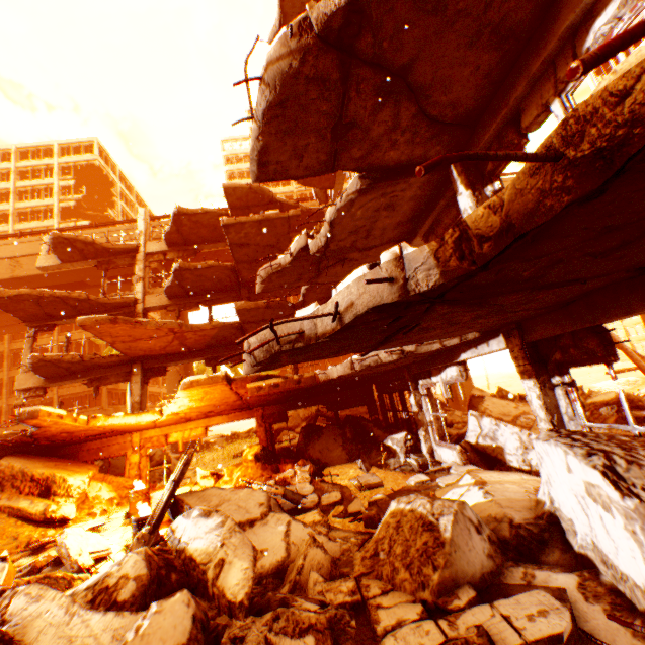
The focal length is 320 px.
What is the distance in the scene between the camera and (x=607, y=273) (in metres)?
2.73

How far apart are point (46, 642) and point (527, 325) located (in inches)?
234

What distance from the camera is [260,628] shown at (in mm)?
2777

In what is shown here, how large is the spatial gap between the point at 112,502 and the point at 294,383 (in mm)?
7945

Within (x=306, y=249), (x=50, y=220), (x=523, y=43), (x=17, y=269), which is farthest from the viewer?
(x=50, y=220)

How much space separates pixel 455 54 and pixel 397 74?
2.21 feet

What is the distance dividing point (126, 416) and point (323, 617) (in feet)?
35.6

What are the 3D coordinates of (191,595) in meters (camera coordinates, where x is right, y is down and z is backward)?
(-0.89, 1.87, -2.22)

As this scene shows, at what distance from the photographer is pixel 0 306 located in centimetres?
1351

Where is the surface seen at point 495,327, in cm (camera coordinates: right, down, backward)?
(262, 8, -491)

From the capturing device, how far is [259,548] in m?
4.96

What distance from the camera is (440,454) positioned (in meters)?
8.63

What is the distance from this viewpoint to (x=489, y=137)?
4.78m

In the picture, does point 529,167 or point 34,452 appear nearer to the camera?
point 529,167

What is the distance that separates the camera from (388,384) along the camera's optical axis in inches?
486

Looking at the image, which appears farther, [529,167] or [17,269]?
[17,269]

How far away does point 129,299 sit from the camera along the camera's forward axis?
15199 mm

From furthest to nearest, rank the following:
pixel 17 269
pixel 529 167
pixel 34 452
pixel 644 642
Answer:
1. pixel 17 269
2. pixel 34 452
3. pixel 644 642
4. pixel 529 167

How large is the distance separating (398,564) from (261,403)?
9907mm

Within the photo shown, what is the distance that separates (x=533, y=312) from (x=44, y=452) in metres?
17.0

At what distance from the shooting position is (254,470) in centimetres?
1078

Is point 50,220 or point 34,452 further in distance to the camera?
point 50,220

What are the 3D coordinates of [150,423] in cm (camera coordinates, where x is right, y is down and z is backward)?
(-644, 379, -1212)
